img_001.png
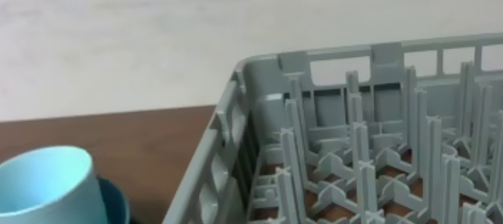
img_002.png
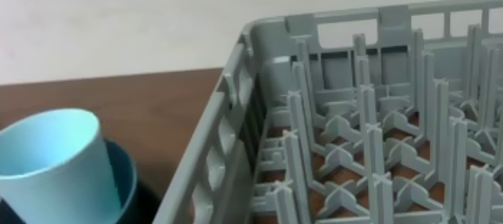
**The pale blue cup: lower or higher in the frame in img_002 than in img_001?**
higher

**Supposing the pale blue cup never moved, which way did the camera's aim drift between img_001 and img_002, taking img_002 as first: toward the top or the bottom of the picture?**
the top

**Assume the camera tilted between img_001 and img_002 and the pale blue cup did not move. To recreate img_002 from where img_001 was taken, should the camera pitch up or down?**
down

